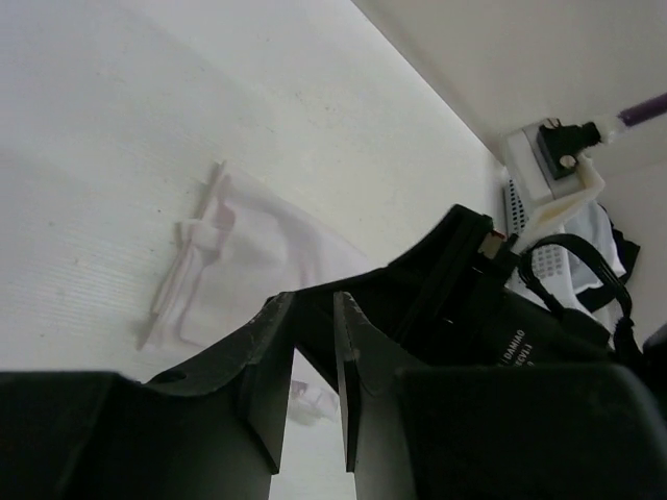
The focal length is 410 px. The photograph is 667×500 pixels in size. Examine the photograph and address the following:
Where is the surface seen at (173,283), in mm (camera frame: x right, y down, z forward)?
(-107, 20, 284)

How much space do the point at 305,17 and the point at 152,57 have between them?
0.721 ft

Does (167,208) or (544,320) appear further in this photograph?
(167,208)

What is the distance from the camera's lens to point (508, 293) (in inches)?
7.11

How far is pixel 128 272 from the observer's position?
10.40 inches

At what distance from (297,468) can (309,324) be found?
18.3cm

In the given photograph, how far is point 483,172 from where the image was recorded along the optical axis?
743 mm

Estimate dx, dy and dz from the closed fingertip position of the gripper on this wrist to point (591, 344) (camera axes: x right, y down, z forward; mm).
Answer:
(116, 20, 19)

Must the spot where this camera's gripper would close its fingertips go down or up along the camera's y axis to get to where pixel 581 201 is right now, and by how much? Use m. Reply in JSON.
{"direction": "up", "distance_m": 0.040}

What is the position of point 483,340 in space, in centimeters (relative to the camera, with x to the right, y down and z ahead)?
(6.7, 3.6, 17.2)

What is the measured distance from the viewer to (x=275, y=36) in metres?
0.41

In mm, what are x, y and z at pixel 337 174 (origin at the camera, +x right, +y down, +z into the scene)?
(12, -88, 439)

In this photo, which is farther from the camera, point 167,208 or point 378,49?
point 378,49

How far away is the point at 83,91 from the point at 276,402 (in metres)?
0.26

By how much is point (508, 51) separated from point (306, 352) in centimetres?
62.2

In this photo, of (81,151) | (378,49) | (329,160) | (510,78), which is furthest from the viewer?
(510,78)

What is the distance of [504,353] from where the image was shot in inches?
6.64

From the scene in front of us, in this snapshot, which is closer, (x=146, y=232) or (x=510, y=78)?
(x=146, y=232)

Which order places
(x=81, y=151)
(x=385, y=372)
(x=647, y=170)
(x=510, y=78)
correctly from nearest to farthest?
(x=385, y=372)
(x=81, y=151)
(x=510, y=78)
(x=647, y=170)

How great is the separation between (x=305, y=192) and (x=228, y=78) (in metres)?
0.12

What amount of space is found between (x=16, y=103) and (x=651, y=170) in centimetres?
102.7

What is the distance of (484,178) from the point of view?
0.74 meters

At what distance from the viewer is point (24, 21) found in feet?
0.82

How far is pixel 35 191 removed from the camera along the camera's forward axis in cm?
23.6

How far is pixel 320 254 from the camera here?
383 mm

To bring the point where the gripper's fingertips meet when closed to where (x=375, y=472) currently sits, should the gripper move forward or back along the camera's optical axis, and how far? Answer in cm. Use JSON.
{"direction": "back", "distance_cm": 9.1}

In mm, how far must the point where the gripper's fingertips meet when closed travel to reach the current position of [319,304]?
57
